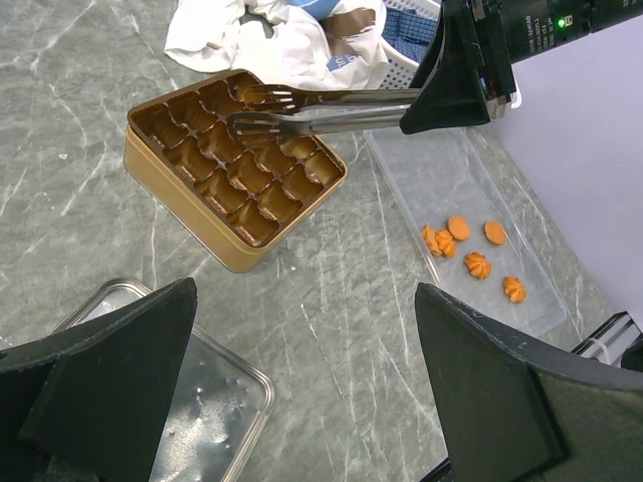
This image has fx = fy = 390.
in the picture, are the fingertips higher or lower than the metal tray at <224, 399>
higher
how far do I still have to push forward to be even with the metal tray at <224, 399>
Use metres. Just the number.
0.033
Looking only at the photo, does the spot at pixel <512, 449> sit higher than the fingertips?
no
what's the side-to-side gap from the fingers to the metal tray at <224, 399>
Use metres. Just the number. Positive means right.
-0.080
